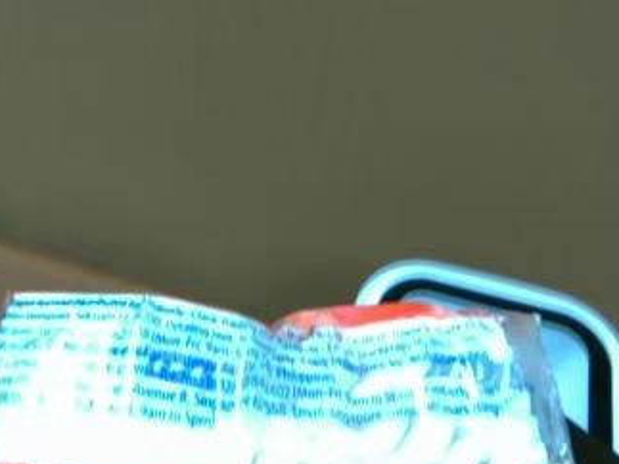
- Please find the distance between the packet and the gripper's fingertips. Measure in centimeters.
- 2.9 cm
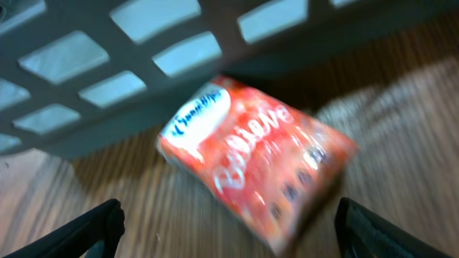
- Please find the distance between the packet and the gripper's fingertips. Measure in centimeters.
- 2.9 cm
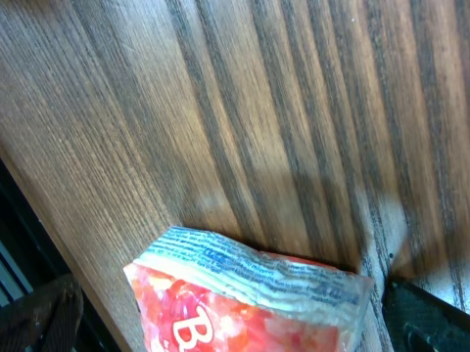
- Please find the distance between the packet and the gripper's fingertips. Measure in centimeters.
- 0.9 cm
